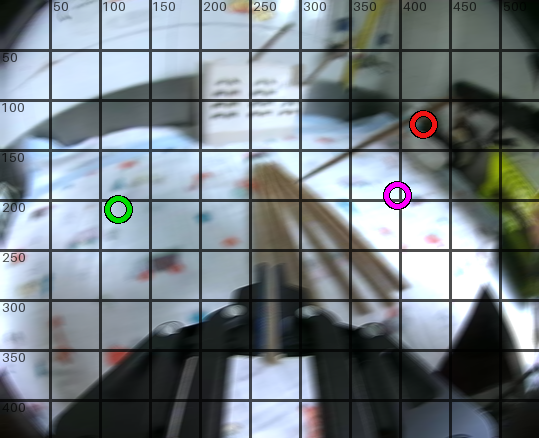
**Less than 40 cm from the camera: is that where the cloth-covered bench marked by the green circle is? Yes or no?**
Yes

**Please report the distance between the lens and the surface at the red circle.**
Approximately 45.6 cm

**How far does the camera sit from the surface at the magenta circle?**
Approximately 29.8 cm

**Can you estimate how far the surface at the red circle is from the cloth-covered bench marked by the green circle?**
Approximately 74.7 cm

